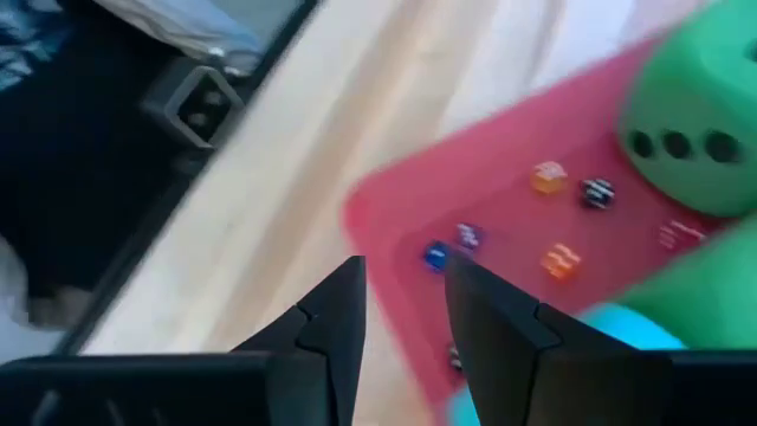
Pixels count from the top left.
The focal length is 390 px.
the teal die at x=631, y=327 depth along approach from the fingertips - 8mm.
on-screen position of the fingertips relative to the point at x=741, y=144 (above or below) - Below.
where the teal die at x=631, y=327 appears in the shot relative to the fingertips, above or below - Below.
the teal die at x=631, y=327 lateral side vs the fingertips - Right.
